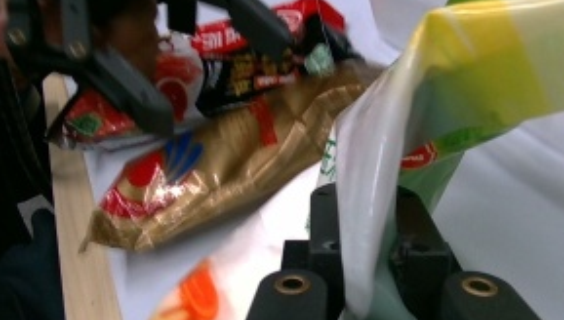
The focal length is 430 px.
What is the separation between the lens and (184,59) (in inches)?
13.53

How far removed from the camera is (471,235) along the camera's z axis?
186 mm

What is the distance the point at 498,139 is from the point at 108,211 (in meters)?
0.213

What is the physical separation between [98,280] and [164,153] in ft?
0.266

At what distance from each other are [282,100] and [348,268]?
7.26 inches

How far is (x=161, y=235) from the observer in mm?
221

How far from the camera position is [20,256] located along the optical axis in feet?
1.238

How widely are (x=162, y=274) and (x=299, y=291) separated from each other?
0.176m

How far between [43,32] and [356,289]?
185 millimetres

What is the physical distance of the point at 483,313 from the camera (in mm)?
59

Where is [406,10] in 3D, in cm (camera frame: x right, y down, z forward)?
(8.7, -10.3, 29.4)

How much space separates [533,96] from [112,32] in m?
0.218

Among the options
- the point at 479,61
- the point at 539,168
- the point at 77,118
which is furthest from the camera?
the point at 77,118

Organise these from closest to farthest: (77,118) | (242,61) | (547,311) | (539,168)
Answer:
(547,311) < (539,168) < (77,118) < (242,61)

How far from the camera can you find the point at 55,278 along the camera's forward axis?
34.4 centimetres

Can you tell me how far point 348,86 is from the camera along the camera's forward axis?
0.239 metres

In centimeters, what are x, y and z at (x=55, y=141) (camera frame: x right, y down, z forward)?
(-14.8, -1.2, 29.3)

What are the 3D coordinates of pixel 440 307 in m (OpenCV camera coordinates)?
(0.027, 0.025, 0.068)

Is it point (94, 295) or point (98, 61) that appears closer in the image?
point (98, 61)

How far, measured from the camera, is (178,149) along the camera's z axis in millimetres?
242

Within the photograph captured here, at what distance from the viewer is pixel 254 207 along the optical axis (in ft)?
0.785

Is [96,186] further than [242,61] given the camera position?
No
